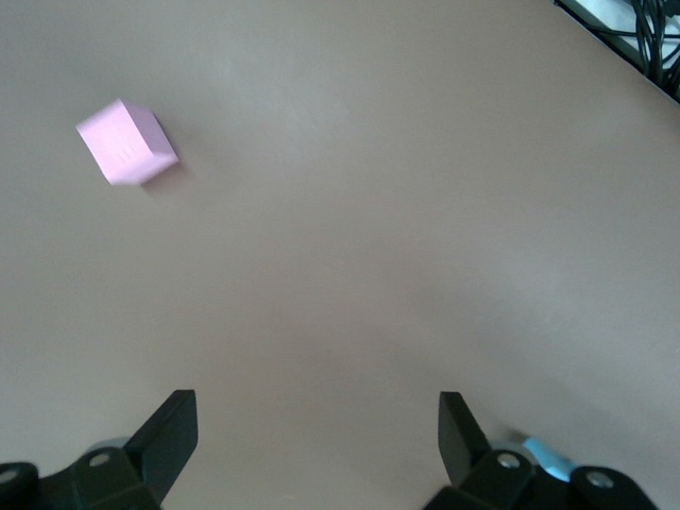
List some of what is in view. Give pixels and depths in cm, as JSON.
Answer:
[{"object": "stray pink cube", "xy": [126, 141], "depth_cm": 43.6}]

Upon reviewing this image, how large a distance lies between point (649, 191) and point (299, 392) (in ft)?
1.574

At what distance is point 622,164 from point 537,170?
9.3 cm

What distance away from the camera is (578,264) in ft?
1.575

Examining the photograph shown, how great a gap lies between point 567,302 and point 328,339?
0.957ft

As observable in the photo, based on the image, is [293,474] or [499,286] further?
[293,474]

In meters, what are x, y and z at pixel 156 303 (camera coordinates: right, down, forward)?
(-0.240, 0.056, 0.528)

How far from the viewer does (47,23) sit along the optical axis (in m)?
0.479

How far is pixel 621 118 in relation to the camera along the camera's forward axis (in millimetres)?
450

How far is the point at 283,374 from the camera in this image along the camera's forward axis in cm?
53.1

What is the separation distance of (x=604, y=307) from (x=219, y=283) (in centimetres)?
46.8

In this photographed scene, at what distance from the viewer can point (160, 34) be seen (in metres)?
0.471

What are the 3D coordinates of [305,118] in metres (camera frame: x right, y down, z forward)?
(-0.044, -0.163, 0.475)

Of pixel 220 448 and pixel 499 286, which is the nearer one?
pixel 499 286

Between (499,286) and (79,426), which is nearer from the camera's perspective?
(499,286)

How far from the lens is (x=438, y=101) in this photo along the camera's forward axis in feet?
1.512

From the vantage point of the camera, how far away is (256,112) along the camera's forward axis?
47.8 centimetres

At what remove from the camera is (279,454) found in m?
0.552
